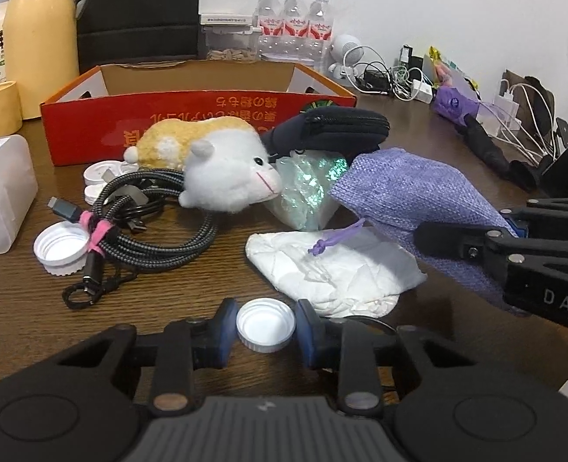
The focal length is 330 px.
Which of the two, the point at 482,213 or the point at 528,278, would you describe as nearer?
the point at 528,278

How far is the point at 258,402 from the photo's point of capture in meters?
0.061

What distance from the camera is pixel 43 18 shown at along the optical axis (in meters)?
0.318

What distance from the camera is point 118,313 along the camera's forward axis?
0.529 feet

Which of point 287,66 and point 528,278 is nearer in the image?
point 528,278

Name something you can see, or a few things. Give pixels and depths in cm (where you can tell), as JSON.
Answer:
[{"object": "brown wooden table", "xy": [7, 284], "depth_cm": 15.6}, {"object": "red cardboard tray box", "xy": [94, 122], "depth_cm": 26.3}, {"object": "crumpled white tissue", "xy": [335, 271], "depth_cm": 19.1}, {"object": "coiled black braided cable", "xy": [156, 235]}, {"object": "small white plastic bottle cap", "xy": [266, 331]}]

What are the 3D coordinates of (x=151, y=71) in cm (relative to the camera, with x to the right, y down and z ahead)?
(-20.6, -25.0, 43.9)

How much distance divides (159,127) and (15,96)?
1.122 feet

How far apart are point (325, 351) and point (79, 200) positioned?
0.241 m

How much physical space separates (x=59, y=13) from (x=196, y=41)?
27.9 centimetres

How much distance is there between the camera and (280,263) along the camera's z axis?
0.636 ft

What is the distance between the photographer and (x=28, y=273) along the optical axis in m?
0.168

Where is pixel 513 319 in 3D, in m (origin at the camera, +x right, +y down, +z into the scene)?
(0.171, 0.066, 0.191)

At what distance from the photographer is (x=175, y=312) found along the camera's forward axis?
0.555 ft

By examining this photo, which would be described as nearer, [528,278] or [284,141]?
[528,278]

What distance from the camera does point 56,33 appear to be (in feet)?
1.153

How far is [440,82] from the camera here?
783 millimetres

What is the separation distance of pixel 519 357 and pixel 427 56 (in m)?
0.904
